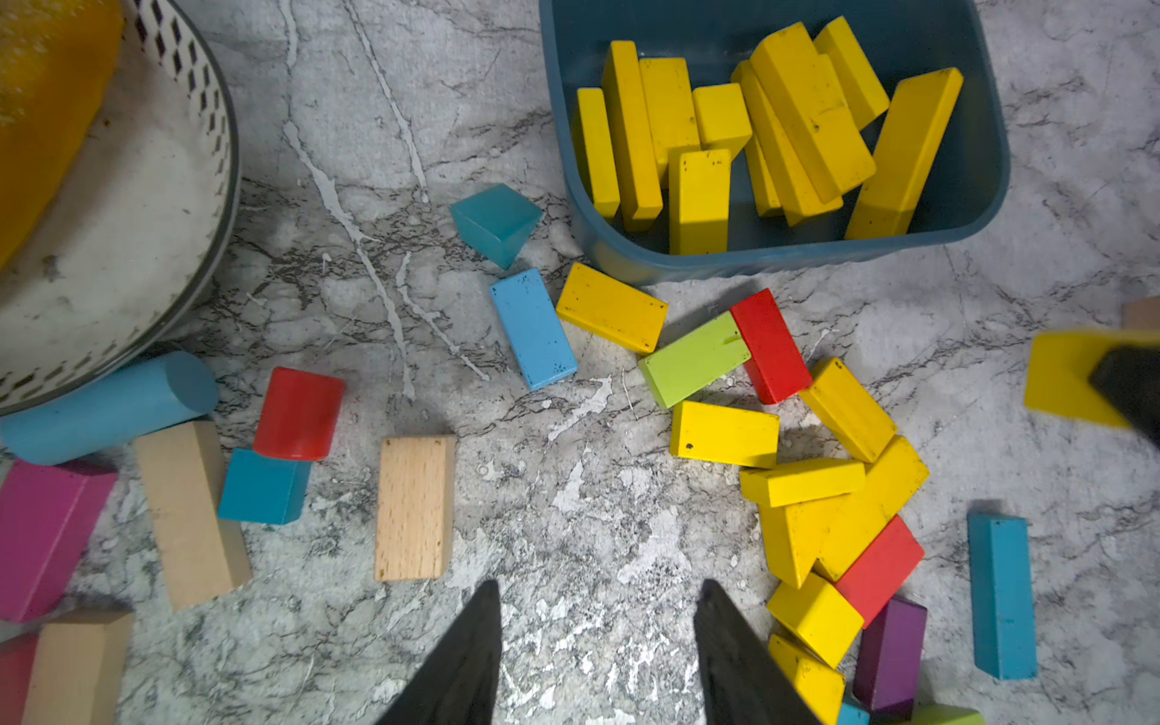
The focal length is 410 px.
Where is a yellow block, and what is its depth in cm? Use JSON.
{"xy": [924, 96], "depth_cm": 22.7}
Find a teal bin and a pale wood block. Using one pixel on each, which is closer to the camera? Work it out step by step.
Teal bin: pixel (916, 36), depth ~ 23.9 cm
Pale wood block: pixel (179, 454), depth ~ 18.0 cm
Comparison: 18.0 < 23.9
Answer: pale wood block
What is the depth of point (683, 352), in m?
0.225
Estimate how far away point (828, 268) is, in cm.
26.1
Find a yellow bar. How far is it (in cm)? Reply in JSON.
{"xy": [622, 84], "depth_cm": 21.3}
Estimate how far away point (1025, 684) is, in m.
0.258
